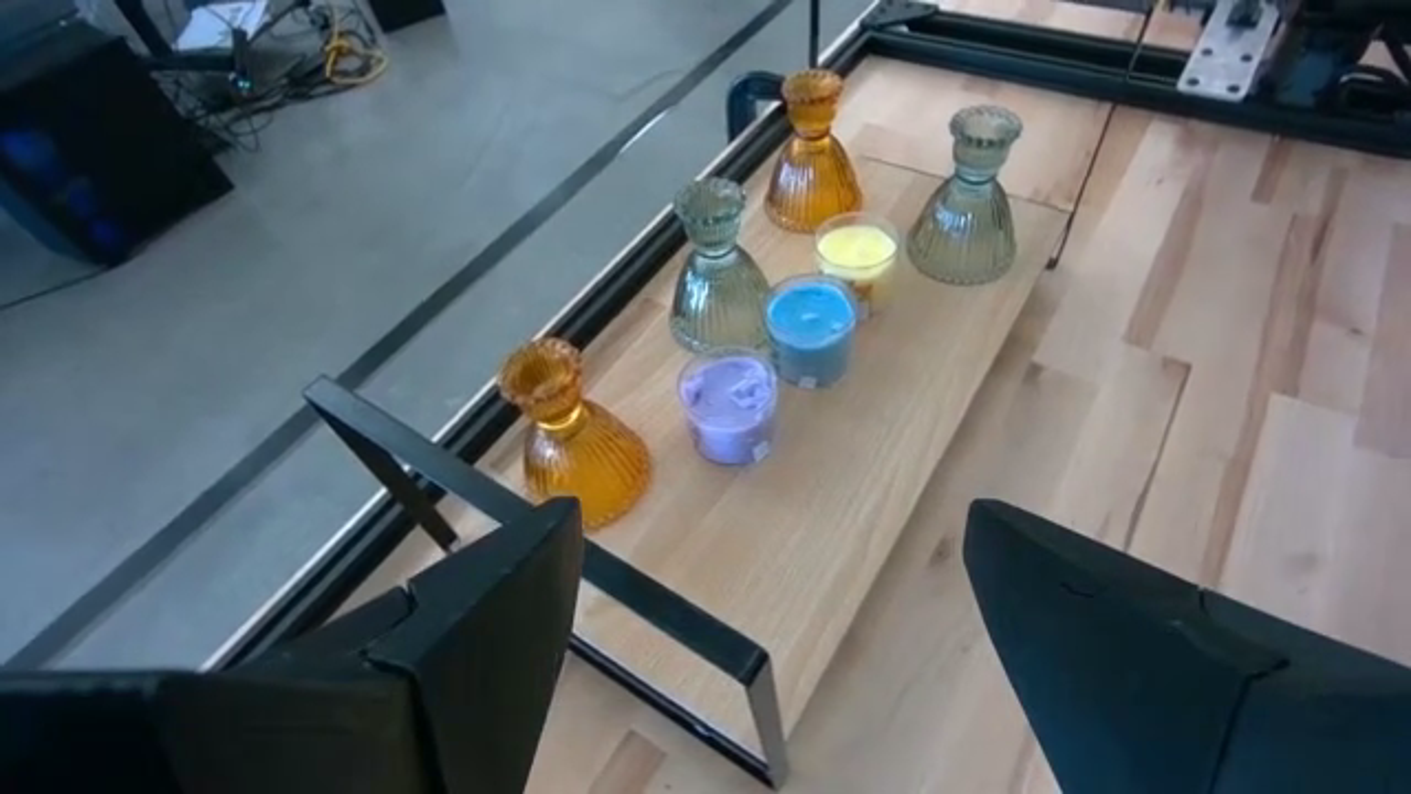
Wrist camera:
the purple candle holder at (728, 387) physical width - 1.8 inches
the purple candle holder at (728, 387) range from camera - 14.8 inches
